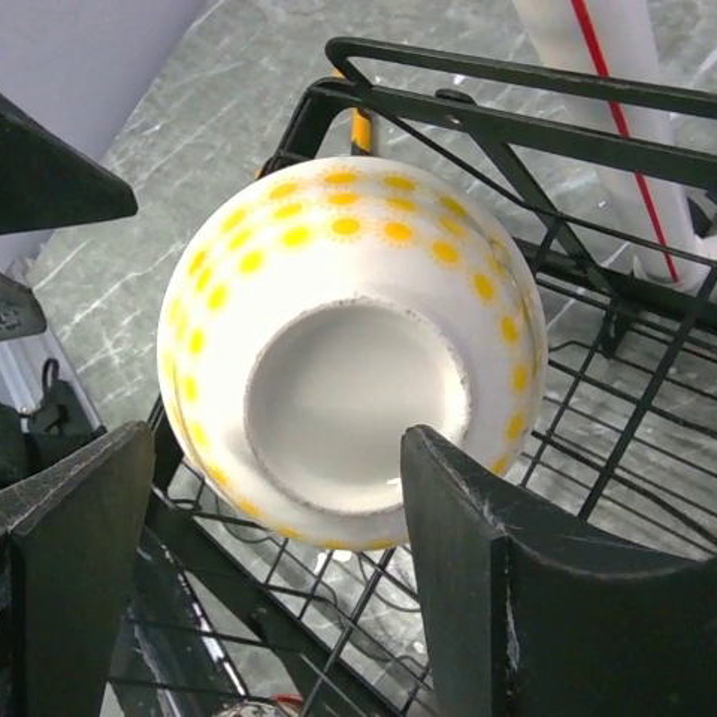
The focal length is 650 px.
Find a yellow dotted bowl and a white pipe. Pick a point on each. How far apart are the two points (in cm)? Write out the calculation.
Yellow dotted bowl: at (353, 320), depth ~ 14.4 cm
White pipe: at (590, 36), depth ~ 13.9 cm
Difference across the image ~ 8.0 cm
Depth difference = 14.4 - 13.9 = 0.5 cm
Total distance = sqrt(difference across the image**2 + depth difference**2) = sqrt(8.0**2 + 0.5**2) = 8.0 cm
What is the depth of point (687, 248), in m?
0.262
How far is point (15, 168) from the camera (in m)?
0.261
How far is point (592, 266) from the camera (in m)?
0.306
